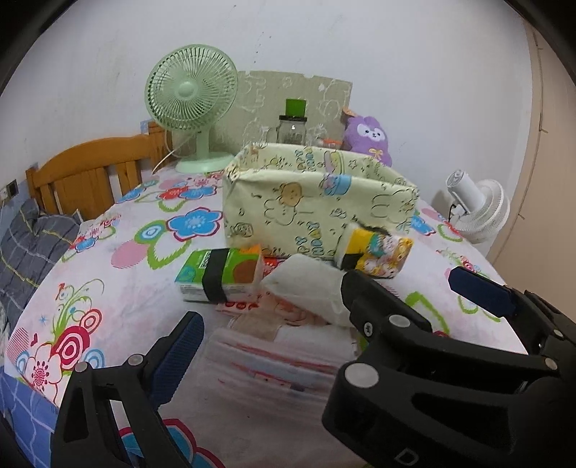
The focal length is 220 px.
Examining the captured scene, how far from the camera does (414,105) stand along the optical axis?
0.56 m

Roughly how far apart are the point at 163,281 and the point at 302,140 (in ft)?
1.58

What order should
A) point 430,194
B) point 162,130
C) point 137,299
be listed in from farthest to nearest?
point 430,194, point 162,130, point 137,299

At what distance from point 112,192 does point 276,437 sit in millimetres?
944

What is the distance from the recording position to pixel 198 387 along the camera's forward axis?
123 mm

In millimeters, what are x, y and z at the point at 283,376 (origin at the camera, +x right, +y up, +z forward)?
(-4, -76, 121)

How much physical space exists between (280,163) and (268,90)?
417mm

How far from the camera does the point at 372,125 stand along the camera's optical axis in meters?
0.56

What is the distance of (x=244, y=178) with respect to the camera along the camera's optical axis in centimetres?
17.8

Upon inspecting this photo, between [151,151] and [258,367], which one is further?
[151,151]

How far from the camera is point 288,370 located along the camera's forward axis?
122 mm

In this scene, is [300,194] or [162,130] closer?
[300,194]

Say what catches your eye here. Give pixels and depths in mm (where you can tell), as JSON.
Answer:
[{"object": "wooden headboard", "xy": [90, 173]}, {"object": "green tissue pack", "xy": [220, 272], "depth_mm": 178}, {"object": "pink-printed pack", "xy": [281, 346], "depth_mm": 133}]

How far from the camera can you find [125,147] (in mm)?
534

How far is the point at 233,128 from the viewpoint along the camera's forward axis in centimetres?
59.7

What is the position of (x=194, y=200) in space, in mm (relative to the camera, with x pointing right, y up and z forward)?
(-169, 90, 358)

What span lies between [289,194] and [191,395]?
0.593 ft

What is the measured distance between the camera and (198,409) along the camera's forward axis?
109mm
